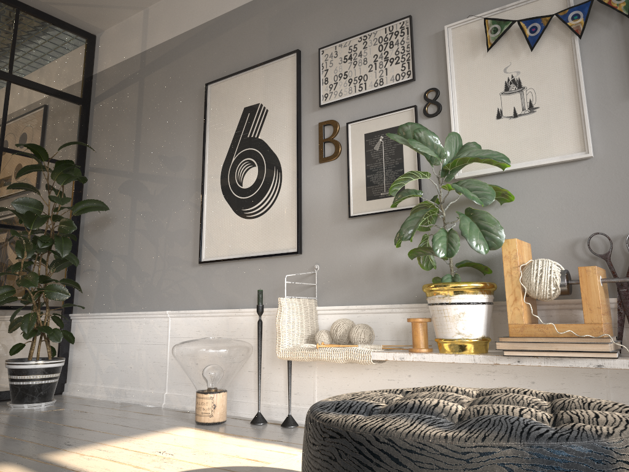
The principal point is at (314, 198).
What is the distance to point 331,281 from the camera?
114 inches

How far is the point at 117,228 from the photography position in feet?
13.5

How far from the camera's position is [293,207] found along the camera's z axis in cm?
310

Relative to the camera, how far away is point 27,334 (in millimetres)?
3543

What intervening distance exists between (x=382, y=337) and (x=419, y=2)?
173 cm

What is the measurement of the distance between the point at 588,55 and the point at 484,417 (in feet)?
6.18

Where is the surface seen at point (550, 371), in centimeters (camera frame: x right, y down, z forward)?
(95, 69, 218)

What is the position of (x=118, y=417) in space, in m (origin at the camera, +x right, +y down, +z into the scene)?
(-1.10, 1.23, 3.07)

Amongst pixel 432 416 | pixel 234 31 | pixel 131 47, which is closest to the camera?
pixel 432 416

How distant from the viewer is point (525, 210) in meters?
2.35

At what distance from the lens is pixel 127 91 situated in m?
4.35

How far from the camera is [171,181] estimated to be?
12.5 feet

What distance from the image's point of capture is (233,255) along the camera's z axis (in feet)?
10.9

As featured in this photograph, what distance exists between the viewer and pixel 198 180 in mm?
3657

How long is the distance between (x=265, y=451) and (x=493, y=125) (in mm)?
1728

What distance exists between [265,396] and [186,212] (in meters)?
1.34

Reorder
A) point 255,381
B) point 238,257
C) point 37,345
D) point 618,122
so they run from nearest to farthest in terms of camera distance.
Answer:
point 618,122 < point 255,381 < point 238,257 < point 37,345

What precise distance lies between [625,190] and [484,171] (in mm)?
559

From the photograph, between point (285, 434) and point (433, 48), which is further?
point (433, 48)

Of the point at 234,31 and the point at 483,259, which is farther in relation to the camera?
the point at 234,31

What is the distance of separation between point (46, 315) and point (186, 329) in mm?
1048

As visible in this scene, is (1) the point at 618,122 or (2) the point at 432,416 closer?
(2) the point at 432,416

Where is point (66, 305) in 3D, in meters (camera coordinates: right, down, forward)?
(-1.75, 0.76, 3.84)
